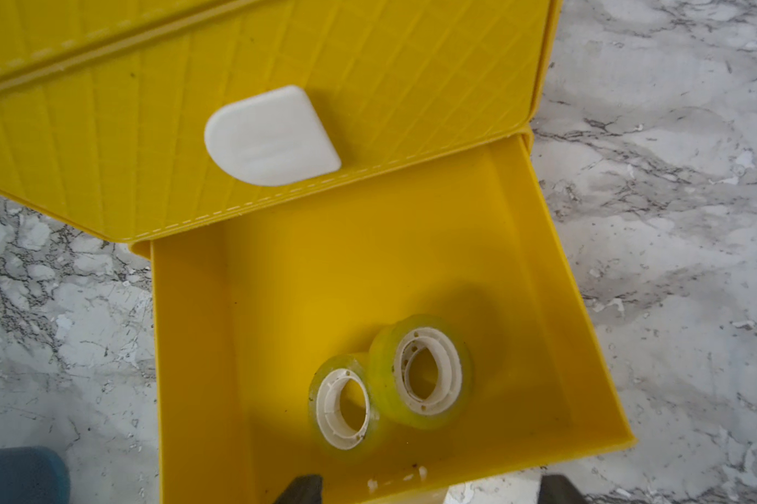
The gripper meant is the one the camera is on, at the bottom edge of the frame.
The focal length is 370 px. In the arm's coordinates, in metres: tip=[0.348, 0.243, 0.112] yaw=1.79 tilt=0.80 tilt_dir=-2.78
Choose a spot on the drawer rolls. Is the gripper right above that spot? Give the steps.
Drawer rolls: pixel (346, 402)
Spot straight below the gripper: (438, 477)
Gap right in the image ≈ -0.053 m
Gap up in the image ≈ 0.028 m
Image right, in the arm's axes = (cos(yaw), sin(yaw)) = (cos(1.79), sin(1.79)) = (-0.217, 0.976)
Image up, in the arm's axes = (-sin(yaw), cos(yaw)) = (-0.976, -0.217)
Move = gap right · image right + gap up · image up = -0.053 · (-0.217, 0.976) + 0.028 · (-0.976, -0.217) = (-0.016, -0.058) m
Goal = tip + move = (0.348, 0.243) + (-0.016, -0.058) = (0.332, 0.185) m
Length of the move = √((-0.016)² + (-0.058)²) = 0.060 m
Lined up (within 0.02 m)? 0.060 ≥ 0.02, so no
